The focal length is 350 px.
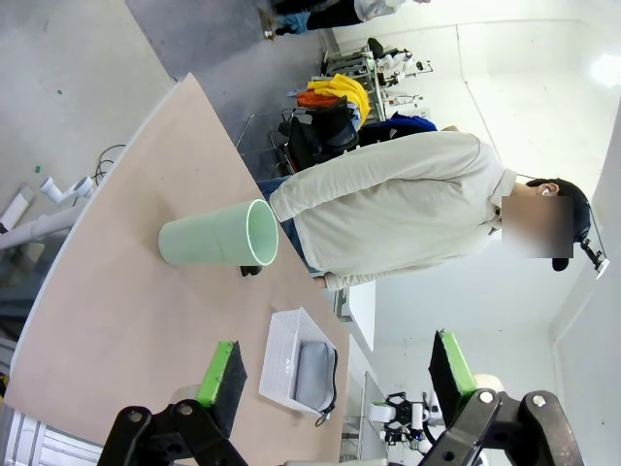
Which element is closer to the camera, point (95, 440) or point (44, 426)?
point (44, 426)

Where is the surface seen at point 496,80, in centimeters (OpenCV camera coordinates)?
(279.8, -266.8, 456.4)

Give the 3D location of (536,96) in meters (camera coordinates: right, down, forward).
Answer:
(3.131, -2.204, 4.017)

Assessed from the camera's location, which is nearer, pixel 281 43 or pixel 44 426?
pixel 44 426

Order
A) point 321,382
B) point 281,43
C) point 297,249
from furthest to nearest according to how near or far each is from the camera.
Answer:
point 281,43, point 297,249, point 321,382

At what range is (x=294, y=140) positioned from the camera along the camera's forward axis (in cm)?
255.7

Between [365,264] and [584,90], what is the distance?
5.14 m

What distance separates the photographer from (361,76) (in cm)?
485.1

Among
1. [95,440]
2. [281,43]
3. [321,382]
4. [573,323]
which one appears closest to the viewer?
[95,440]

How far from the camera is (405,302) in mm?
3219

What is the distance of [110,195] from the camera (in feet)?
1.29

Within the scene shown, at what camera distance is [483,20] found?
4.10 m

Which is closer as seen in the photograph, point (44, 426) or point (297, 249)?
point (44, 426)

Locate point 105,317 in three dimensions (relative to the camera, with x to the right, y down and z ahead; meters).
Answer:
(-0.259, 0.082, 0.369)

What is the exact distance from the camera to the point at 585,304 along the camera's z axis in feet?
7.31

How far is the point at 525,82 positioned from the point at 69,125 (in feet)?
18.49

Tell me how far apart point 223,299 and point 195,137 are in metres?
0.30

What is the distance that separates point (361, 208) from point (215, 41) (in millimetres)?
2125

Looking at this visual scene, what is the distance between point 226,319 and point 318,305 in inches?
20.67

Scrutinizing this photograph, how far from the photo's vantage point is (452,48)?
465.2 cm

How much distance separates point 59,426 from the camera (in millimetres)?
272

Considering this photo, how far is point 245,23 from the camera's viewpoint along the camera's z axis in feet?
8.85

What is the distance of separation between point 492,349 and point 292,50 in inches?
160.04
